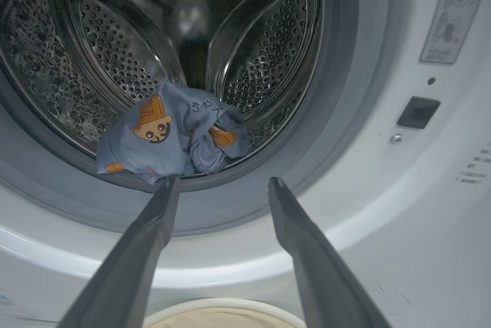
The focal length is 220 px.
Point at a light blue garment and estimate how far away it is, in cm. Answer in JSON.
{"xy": [148, 144], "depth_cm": 23.6}
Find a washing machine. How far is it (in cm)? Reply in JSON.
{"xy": [370, 84], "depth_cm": 13.4}
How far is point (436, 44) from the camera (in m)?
0.12
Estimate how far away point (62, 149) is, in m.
0.24
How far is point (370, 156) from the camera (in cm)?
17.0
